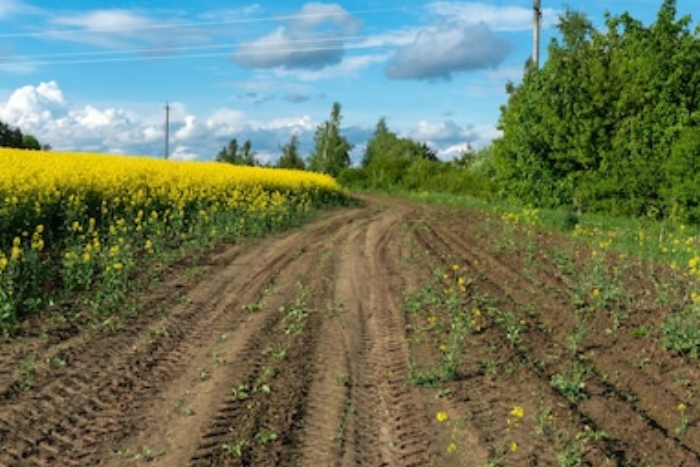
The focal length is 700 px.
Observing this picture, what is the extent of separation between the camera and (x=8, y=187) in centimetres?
1386

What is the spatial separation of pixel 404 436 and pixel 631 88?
2190 cm

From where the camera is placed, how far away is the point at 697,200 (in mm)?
20524

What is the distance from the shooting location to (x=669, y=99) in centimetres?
2341

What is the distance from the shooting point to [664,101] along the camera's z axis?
2337 cm

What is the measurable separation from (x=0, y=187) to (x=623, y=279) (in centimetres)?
1130

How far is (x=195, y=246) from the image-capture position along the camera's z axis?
15.2 m

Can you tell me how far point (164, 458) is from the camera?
5193mm

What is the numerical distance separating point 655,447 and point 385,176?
174ft

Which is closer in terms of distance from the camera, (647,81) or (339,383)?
(339,383)

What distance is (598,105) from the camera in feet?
82.4

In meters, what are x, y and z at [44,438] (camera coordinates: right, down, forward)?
(-2.31, 1.57, 5.65)

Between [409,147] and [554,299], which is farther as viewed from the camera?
[409,147]

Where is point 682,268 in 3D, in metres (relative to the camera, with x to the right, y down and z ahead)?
(5.96, 0.63, 12.10)

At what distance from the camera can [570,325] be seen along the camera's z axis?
863 cm

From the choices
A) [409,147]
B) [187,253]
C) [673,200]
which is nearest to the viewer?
[187,253]

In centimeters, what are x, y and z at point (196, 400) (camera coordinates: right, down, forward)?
(-133, 147, 637)

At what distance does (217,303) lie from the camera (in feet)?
34.0

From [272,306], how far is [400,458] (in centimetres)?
512

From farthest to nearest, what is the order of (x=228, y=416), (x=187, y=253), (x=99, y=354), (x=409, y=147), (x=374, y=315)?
(x=409, y=147) > (x=187, y=253) > (x=374, y=315) > (x=99, y=354) > (x=228, y=416)

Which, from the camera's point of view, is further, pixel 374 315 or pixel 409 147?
pixel 409 147

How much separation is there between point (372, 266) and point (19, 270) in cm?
596

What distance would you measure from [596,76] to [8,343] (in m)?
22.5
